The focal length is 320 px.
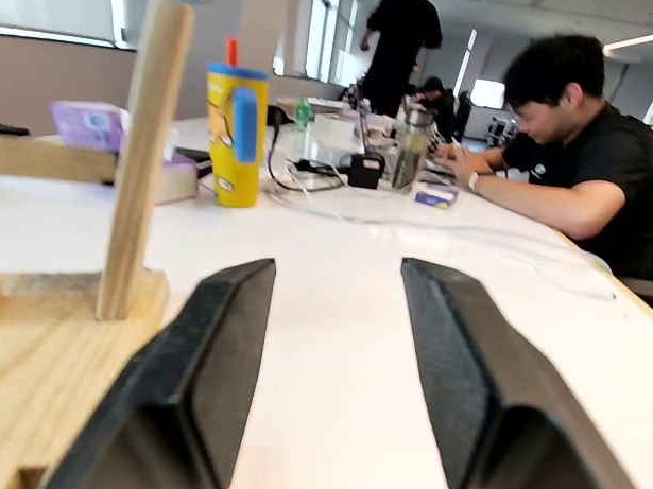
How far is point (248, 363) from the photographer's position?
78 mm

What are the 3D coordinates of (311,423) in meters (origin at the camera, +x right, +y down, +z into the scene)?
(-0.010, 0.119, 0.209)

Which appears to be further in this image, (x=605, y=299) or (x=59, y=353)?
(x=605, y=299)

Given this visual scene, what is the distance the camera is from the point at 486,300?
0.068 meters

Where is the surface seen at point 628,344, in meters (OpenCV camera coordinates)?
(0.324, 0.108, 0.338)

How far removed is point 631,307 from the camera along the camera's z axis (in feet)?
1.351

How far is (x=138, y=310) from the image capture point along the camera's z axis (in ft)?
0.796

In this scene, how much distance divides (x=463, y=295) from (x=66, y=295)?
0.957 ft

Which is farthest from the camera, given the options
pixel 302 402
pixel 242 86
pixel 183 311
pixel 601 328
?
pixel 242 86

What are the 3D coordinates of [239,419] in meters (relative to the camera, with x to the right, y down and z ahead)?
(-0.020, 0.040, 0.072)

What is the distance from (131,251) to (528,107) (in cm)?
95.7

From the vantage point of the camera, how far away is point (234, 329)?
6.8 centimetres

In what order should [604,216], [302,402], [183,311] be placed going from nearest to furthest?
[183,311] < [302,402] < [604,216]

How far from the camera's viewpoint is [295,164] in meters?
0.771

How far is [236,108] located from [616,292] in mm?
584

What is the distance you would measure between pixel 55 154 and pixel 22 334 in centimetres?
11.8

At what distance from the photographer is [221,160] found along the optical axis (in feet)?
1.613

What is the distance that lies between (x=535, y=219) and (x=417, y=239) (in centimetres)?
35.8

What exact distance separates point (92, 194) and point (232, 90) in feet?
0.891

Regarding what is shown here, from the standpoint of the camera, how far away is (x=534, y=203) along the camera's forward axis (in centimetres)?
69.8

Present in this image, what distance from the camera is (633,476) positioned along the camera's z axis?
0.200 meters

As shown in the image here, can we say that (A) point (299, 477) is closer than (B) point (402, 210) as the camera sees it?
Yes

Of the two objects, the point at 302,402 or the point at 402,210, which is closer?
the point at 302,402
